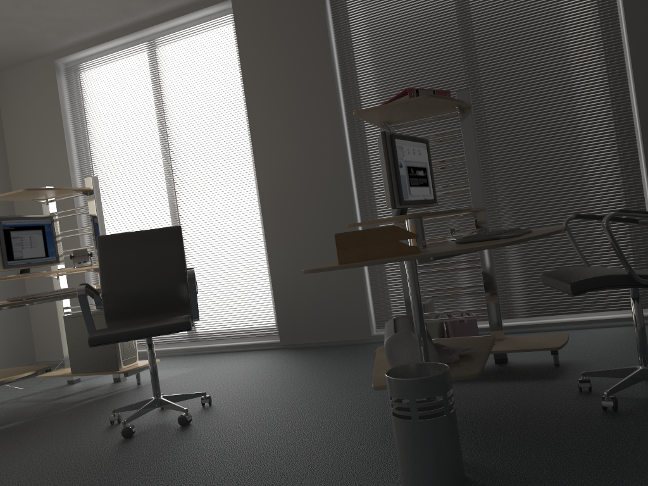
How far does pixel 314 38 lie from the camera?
440 centimetres

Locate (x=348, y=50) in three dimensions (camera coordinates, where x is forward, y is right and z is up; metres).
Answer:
(4.37, 0.19, 1.50)

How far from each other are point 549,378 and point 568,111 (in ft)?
6.44

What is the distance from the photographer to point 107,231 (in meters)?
5.36

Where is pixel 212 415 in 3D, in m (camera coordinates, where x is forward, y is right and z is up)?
(2.97, -0.59, -0.91)

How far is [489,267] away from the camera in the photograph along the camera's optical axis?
317 centimetres

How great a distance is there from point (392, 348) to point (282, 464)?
616mm

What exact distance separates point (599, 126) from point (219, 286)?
3219 millimetres

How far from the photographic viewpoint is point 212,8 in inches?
188

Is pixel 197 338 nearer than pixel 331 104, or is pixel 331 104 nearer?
pixel 331 104

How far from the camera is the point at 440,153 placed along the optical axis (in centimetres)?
415

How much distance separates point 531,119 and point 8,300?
362 cm

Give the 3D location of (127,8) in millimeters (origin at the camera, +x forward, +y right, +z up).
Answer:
(4692, -1643, 1960)

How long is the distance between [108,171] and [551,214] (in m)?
3.94

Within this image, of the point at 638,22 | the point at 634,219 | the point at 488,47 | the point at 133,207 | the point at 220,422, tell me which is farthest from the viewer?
the point at 133,207

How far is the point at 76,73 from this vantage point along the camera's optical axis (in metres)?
5.53

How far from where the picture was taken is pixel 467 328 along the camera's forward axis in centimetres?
377

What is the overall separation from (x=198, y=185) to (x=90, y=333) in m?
2.45

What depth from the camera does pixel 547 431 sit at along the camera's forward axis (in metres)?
2.11

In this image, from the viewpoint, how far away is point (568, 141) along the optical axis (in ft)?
12.6

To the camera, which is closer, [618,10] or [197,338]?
[618,10]

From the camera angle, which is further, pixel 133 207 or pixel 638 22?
pixel 133 207

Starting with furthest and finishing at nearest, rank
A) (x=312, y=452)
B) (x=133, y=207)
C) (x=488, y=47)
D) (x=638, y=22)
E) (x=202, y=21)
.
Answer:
(x=133, y=207) → (x=202, y=21) → (x=488, y=47) → (x=638, y=22) → (x=312, y=452)
